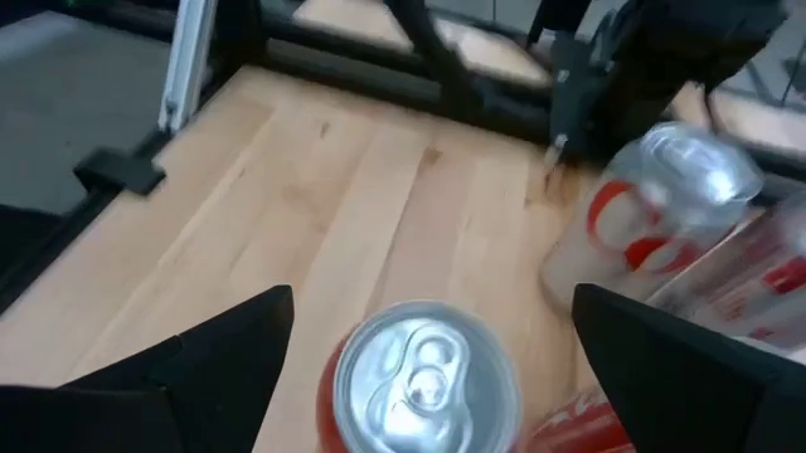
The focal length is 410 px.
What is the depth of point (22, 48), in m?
1.657
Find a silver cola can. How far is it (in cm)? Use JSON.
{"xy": [664, 205], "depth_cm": 18.9}
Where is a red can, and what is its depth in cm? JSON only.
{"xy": [581, 428], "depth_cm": 16.7}
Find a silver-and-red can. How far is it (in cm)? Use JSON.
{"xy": [739, 291], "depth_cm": 21.8}
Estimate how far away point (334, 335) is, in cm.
24.8
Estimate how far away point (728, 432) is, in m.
0.062
